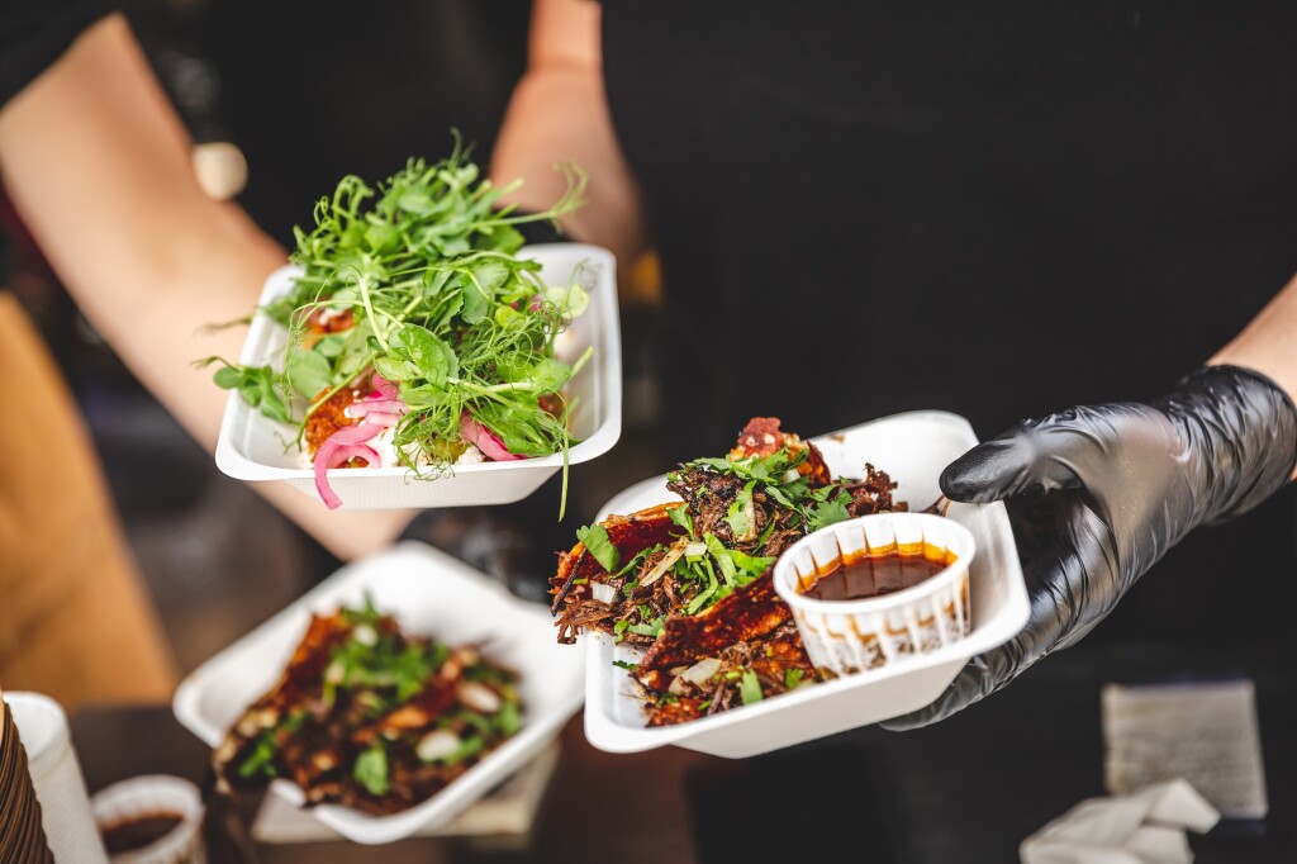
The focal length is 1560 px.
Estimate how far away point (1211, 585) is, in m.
0.756
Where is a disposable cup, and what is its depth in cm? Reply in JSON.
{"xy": [879, 613], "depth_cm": 48.2}
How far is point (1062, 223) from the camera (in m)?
0.708
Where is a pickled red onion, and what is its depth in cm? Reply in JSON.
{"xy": [343, 454], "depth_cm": 55.9}
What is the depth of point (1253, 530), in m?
0.746
